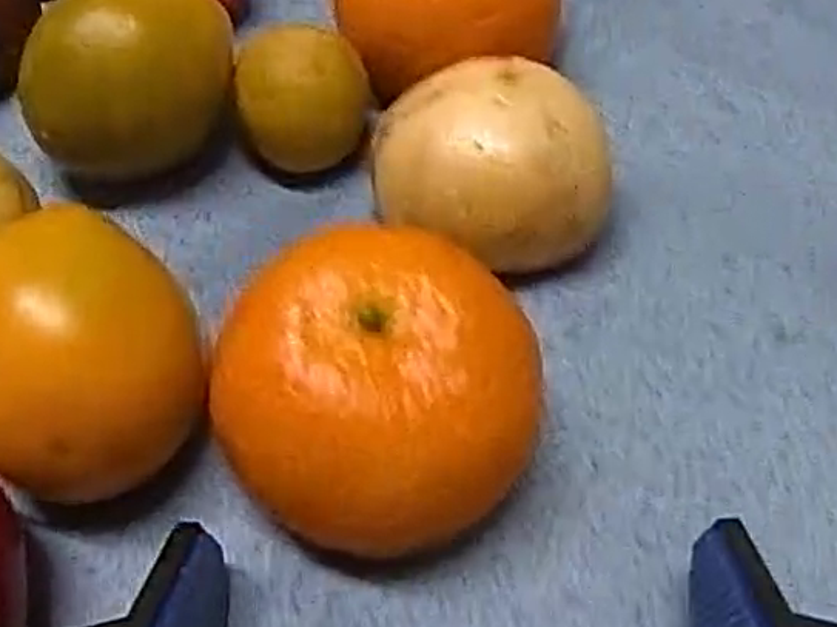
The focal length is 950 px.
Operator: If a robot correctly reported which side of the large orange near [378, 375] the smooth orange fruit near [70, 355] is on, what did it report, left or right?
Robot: Left.
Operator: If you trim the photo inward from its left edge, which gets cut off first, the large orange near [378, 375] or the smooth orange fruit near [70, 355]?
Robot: The smooth orange fruit.
